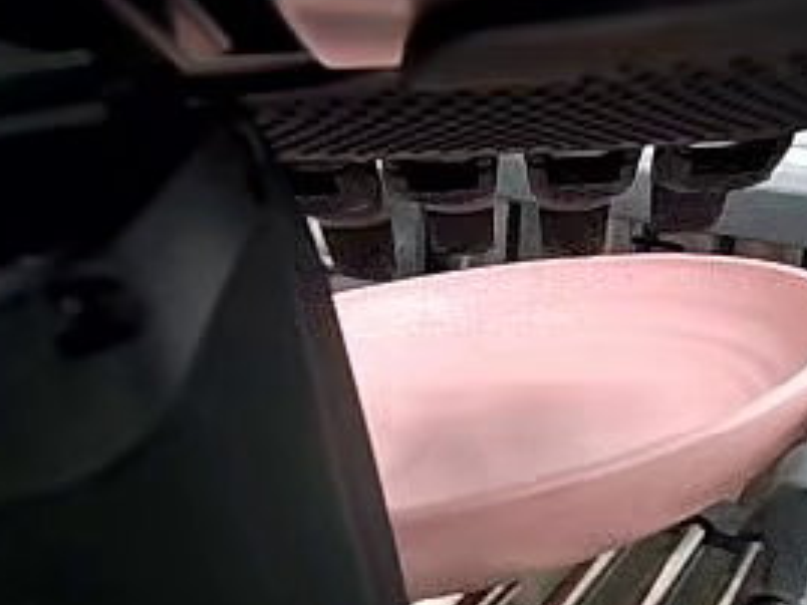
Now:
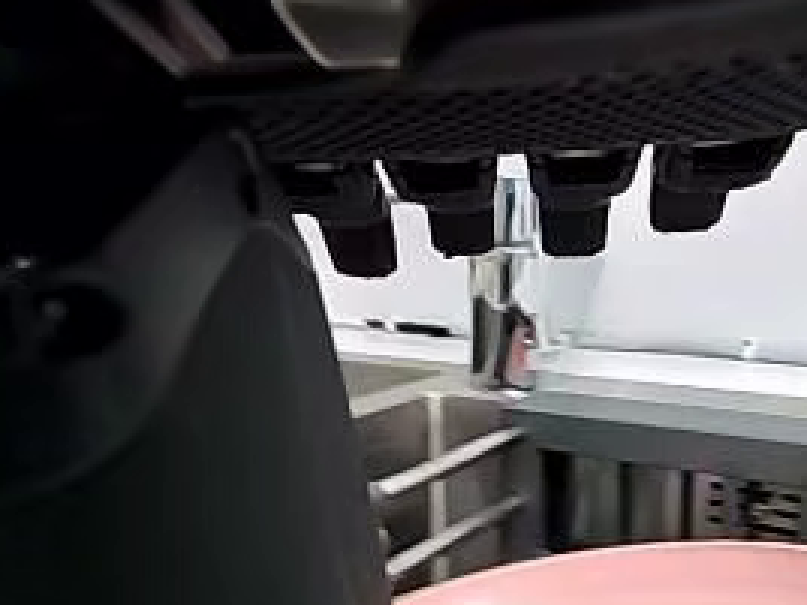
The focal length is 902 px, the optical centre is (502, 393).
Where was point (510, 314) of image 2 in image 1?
hidden
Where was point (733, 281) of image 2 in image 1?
hidden
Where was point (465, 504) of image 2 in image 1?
hidden
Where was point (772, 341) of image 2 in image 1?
hidden
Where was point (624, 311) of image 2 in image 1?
hidden
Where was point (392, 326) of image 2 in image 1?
hidden
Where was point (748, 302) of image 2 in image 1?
hidden
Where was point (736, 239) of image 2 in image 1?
out of view
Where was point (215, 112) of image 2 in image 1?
on the gripper
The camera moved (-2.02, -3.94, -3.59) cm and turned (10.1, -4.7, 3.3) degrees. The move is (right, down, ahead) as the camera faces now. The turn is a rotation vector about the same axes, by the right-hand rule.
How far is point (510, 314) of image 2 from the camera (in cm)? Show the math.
Same point in image 1: hidden, so can't triangulate
Estimated depth ≈ 43.7 cm
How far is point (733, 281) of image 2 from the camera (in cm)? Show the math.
Same point in image 1: hidden, so can't triangulate
Estimated depth ≈ 49.9 cm
